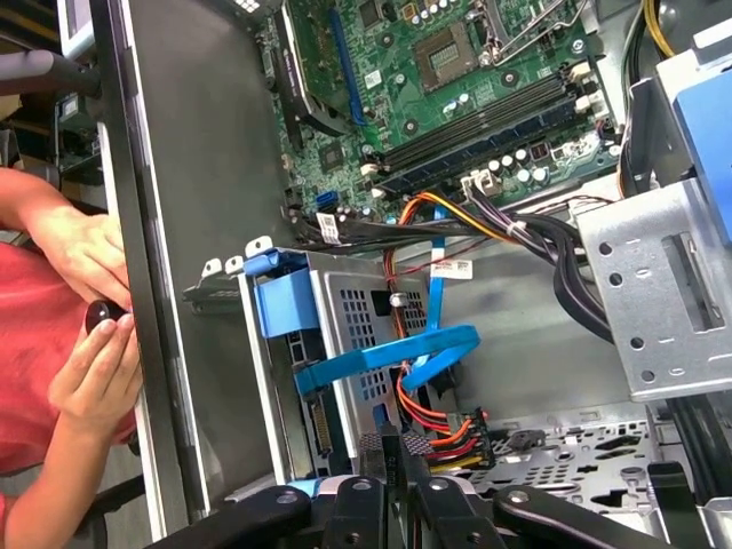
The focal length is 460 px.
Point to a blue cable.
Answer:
(389, 350)

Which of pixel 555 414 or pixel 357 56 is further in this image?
pixel 357 56

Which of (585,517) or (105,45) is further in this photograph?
(105,45)

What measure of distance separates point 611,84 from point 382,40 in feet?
0.565

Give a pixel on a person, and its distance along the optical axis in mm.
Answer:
(30,367), 631 mm

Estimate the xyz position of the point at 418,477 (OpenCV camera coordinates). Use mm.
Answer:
(15, 53, 122)

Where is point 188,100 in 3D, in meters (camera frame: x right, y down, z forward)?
(-0.121, -0.125, 0.310)

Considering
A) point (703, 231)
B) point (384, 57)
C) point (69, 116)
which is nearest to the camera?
point (703, 231)

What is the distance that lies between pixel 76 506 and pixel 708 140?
0.728 metres

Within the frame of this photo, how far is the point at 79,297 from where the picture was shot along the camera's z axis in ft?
2.236

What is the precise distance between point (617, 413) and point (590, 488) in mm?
111

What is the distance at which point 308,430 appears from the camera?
210 millimetres

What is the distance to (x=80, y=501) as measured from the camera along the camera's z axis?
0.578 meters

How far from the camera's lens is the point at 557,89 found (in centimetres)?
28.1

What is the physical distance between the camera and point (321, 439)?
208 mm

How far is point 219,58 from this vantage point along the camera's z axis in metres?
0.360

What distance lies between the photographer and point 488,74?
0.310 metres

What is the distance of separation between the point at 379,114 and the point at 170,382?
9.69 inches

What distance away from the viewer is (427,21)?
1.092 feet
